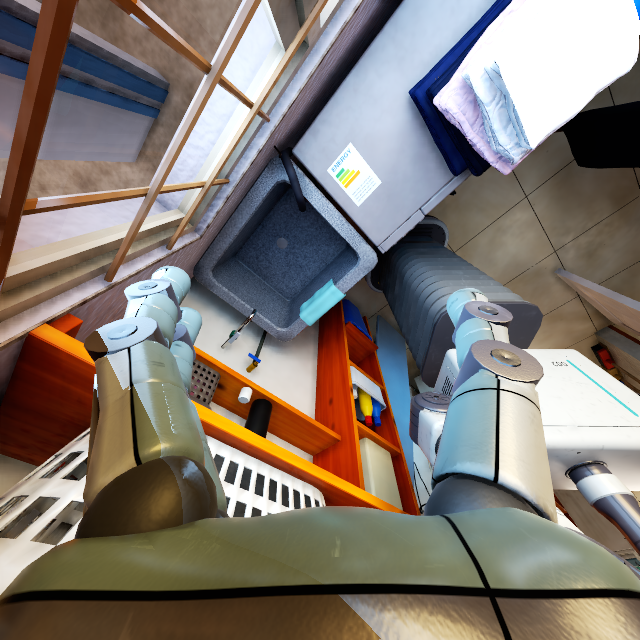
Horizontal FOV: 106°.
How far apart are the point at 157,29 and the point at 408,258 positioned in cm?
107.7

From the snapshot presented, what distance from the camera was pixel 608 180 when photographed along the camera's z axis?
1477mm

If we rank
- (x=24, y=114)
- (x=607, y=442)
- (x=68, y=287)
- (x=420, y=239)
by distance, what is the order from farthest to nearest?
1. (x=420, y=239)
2. (x=607, y=442)
3. (x=68, y=287)
4. (x=24, y=114)

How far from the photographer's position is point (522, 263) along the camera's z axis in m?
1.763

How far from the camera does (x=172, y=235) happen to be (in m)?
0.564

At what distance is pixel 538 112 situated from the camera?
483 mm

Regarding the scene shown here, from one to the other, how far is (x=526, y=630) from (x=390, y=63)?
946mm

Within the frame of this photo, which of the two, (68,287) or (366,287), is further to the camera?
(366,287)

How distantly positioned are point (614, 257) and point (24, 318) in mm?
2895

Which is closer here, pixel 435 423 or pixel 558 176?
pixel 435 423

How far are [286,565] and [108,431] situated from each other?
4.2cm

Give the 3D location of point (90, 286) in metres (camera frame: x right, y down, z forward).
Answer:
(-0.362, -0.053, 0.379)

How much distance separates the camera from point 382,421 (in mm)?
1227

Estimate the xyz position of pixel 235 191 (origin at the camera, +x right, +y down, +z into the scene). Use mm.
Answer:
(-239, -363, 680)

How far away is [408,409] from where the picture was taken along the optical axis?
163.6 cm

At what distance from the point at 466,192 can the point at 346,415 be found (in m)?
1.553

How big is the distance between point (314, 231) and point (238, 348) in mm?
618

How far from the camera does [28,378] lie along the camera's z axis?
338 millimetres

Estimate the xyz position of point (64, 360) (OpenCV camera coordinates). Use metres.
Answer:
(-0.338, 0.054, 0.318)

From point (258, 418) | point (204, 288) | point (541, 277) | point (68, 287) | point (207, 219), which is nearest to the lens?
point (68, 287)

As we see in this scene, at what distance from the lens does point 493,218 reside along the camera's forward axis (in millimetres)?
1605

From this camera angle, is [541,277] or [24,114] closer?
[24,114]

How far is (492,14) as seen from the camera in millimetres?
554
